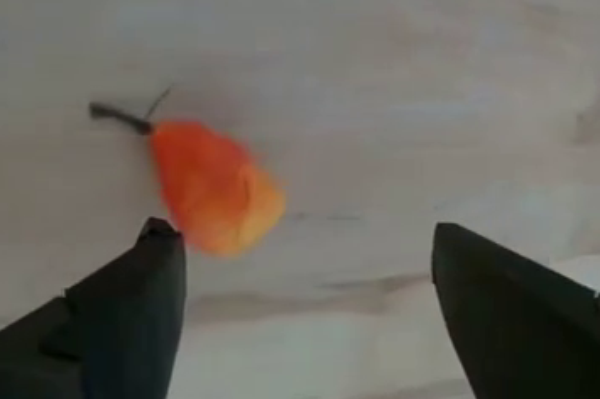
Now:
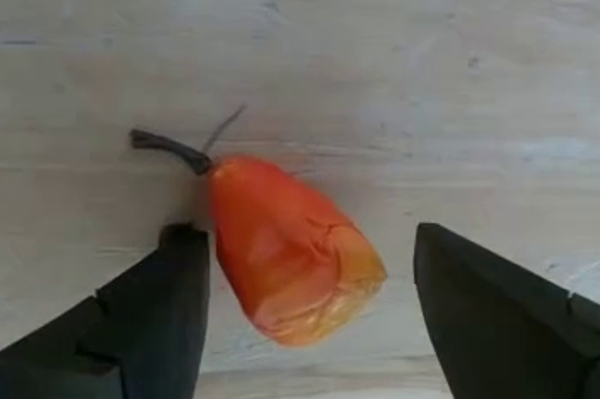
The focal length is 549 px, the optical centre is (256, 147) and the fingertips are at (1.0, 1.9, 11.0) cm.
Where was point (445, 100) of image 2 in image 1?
[334, 74]
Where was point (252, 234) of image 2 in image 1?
[186, 178]
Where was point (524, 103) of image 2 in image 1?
[398, 74]
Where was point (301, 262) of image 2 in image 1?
[223, 197]
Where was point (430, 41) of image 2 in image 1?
[316, 29]
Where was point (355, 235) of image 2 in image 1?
[265, 176]
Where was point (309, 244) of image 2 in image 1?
[229, 184]
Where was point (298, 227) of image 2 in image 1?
[221, 172]
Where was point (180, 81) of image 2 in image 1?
[124, 67]
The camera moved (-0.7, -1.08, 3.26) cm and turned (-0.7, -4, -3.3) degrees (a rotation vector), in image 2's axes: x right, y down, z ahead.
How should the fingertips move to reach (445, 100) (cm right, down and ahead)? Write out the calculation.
In image 1: (334, 74)
Lens distortion: small
With the camera's turn undone = (334, 74) rotated by (0.7, 4, 3.3) degrees = (378, 72)
Disparity in x = 378 - 445 = -67 px
Pixels from centre = 378 - 256 = 122 px
Depth = (focal length * move right - pixels from centre * move ahead) / disparity = (549 * (-0.7) - 122 * 3.26) / (-67) = (-384.3 - 397.72) / (-67) = -782.02 / (-67) = 11.7 cm
Right of the camera = (x - centre x) * depth / focal length = (445 - 256) * 11.7 / 549 = 4.0 cm
Down from the camera = (y - centre y) * depth / focal length = (100 - 147) * 11.7 / 549 = -1.0 cm
Offset = (right, down, depth) - fingertips = (4.0, -1.0, 11.7) - (1.0, 1.9, 11.0) = (3.0, -2.9, 0.7) cm
Would the fingertips close on that exact spot? no
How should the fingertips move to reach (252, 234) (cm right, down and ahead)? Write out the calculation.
In image 1: (186, 178)
Lens distortion: small
With the camera's turn undone = (186, 178) rotated by (0.7, 4, 3.3) degrees = (223, 168)
Disparity in y = 168 - 234 = -66 px
Pixels from centre = 168 - 147 = 21 px
Depth = (focal length * move down - pixels from centre * move ahead) / disparity = (549 * (-1.08) - 21 * 3.26) / (-66) = (-592.92 - 68.46) / (-66) = -661.38 / (-66) = 10.0 cm
Right of the camera = (x - centre x) * depth / focal length = (252 - 256) * 10.0 / 549 = -0.1 cm
Down from the camera = (y - centre y) * depth / focal length = (234 - 147) * 10.0 / 549 = 1.6 cm
Offset = (right, down, depth) - fingertips = (-0.1, 1.6, 10.0) - (1.0, 1.9, 11.0) = (-1.1, -0.3, -1.0) cm
Would the fingertips close on that exact spot? yes
